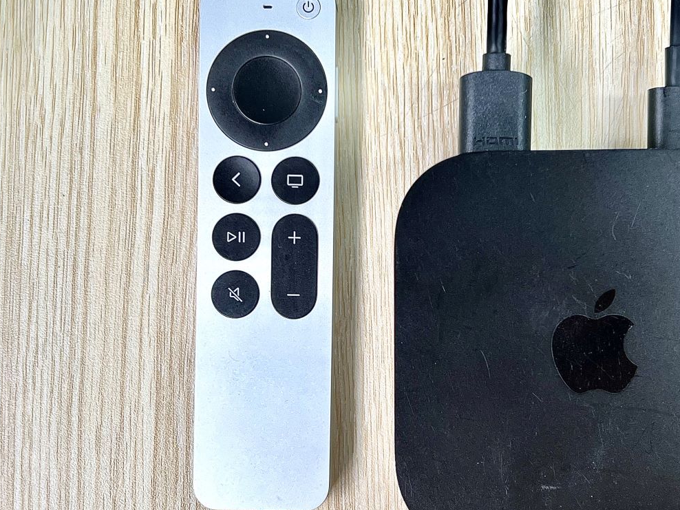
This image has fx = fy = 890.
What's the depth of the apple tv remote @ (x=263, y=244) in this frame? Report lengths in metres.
Maybe 0.225 m.

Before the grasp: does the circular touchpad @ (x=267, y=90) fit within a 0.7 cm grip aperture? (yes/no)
No.

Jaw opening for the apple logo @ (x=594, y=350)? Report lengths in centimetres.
Looks like 1.7 cm.

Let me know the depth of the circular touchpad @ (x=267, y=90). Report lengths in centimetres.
It's roughly 22.7 cm from the lens.

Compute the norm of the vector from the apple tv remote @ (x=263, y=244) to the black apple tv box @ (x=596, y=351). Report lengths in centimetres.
Just about 8.7 cm.

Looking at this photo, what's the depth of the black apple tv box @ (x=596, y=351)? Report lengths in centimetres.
It's 20.7 cm away.

